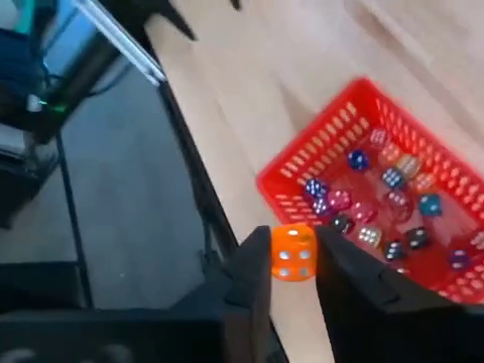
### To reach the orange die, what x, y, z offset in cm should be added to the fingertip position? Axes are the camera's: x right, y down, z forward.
(-0.2, 0.2, -1.3)

